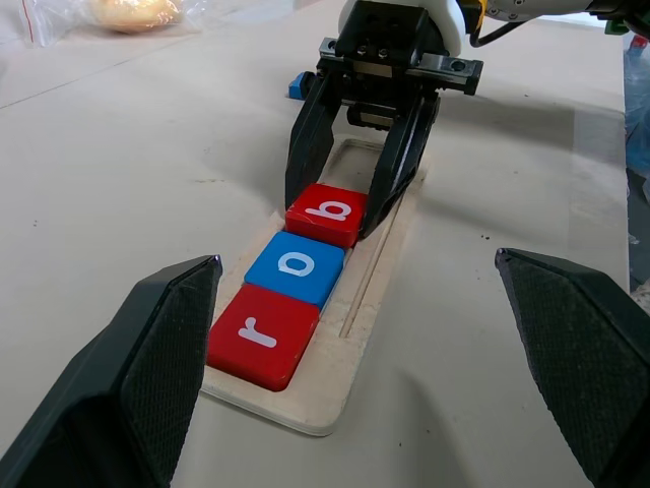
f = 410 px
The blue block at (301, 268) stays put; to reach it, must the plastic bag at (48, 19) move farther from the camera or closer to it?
closer

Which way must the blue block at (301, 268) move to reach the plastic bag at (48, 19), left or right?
left

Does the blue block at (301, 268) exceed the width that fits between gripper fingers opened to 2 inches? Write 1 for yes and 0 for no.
0

